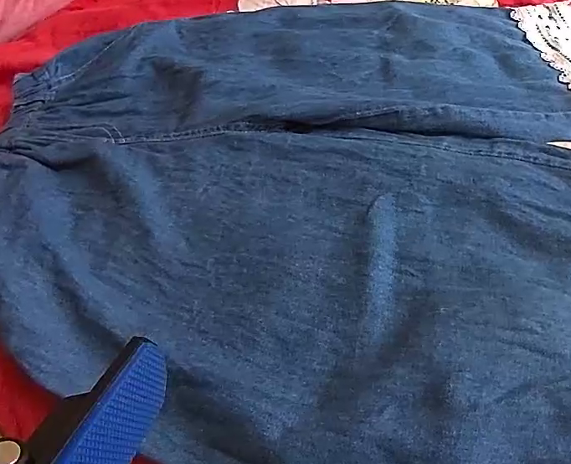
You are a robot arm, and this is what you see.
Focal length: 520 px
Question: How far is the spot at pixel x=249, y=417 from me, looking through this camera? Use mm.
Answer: 198 millimeters

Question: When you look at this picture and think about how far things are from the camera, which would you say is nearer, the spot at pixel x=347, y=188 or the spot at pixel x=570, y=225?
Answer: The spot at pixel x=570, y=225

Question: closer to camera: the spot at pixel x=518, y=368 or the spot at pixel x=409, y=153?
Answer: The spot at pixel x=518, y=368

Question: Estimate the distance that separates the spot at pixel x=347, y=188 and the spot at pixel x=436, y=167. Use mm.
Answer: 50 millimeters

